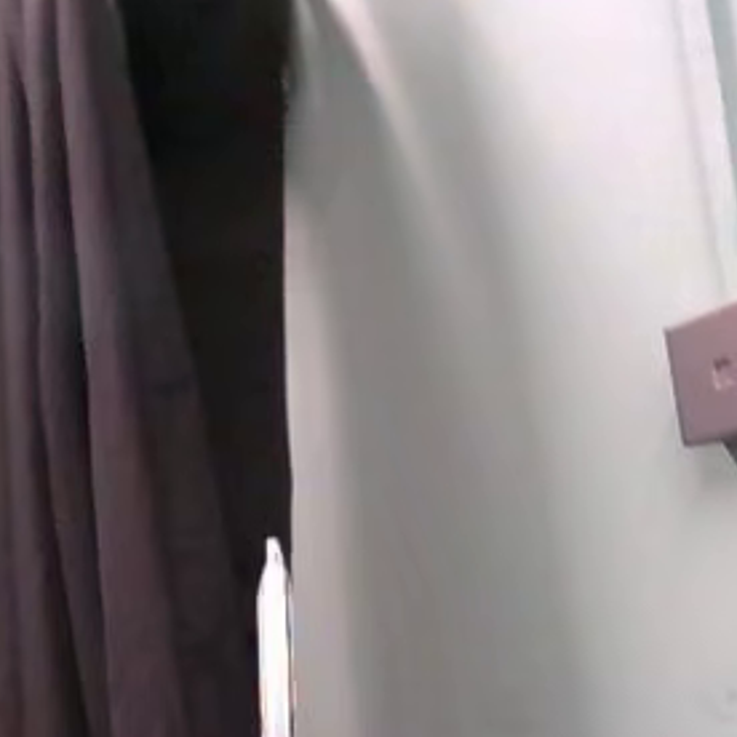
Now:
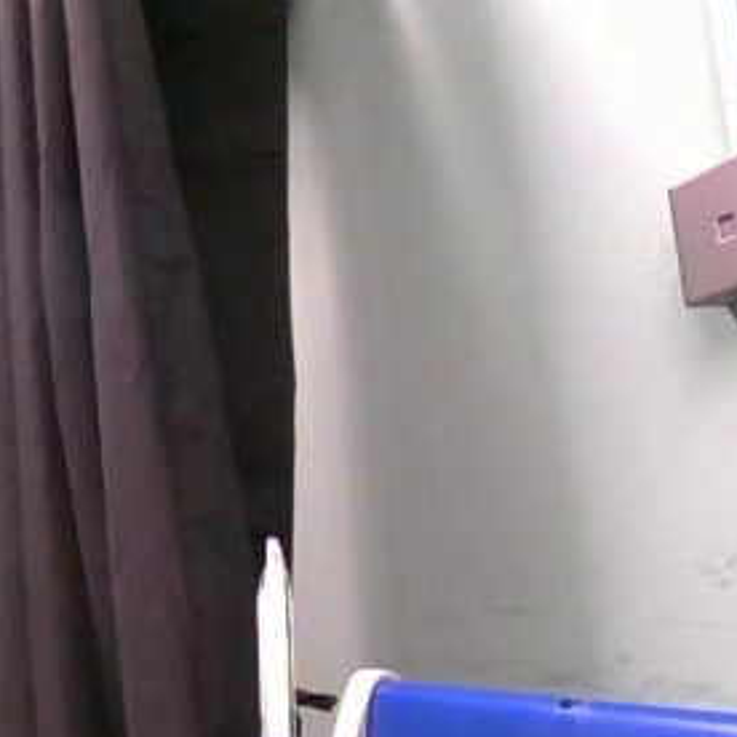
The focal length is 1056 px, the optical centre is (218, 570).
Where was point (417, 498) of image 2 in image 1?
[414, 604]
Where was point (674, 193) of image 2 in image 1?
[670, 333]
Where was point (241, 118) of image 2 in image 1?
[238, 224]
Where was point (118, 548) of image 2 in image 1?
[116, 671]
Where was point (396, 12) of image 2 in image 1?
[391, 128]
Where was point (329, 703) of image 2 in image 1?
out of view
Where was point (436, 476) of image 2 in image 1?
[433, 585]
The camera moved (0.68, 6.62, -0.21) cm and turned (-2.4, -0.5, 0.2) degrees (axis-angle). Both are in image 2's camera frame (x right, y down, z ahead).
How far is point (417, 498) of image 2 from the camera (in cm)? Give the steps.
In image 1: (414, 604)
Lens distortion: small
Without the rotation = (414, 604) rotated by (2.4, 0.5, -0.2) degrees = (423, 559)
Disparity in y = 559 − 498 = 61 px
Pixels from centre = 559 − 570 = -11 px
Depth = (focal length × move down − pixels from centre × move ahead) / disparity = (1056 × 6.62 − (-11) × (-0.21)) / 61 = (6990.72 − 2.31) / 61 = 6988.41 / 61 = 114.6 cm
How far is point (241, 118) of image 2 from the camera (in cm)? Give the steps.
In image 1: (238, 224)
Lens distortion: small
Without the rotation = (238, 224) rotated by (2.4, 0.5, -0.2) degrees = (246, 174)
Disparity in y = 174 − 118 = 56 px
Pixels from centre = 174 − 570 = -396 px
Depth = (focal length × move down − pixels from centre × move ahead) / disparity = (1056 × 6.62 − (-396) × (-0.21)) / 56 = (6990.72 − 83.16) / 56 = 6907.56 / 56 = 123.3 cm
